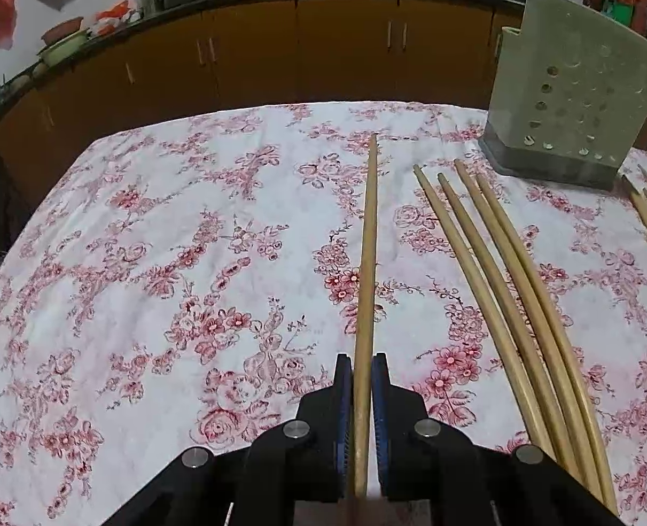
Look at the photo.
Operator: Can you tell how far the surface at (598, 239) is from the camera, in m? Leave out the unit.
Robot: 0.168
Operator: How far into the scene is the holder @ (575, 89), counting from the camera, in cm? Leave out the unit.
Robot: 15.1
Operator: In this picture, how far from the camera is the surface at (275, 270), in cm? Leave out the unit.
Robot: 16.7
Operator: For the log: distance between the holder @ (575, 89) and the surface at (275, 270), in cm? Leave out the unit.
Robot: 22.8
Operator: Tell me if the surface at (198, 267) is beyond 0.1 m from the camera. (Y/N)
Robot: Y
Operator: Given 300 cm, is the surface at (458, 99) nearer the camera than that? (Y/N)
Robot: Y
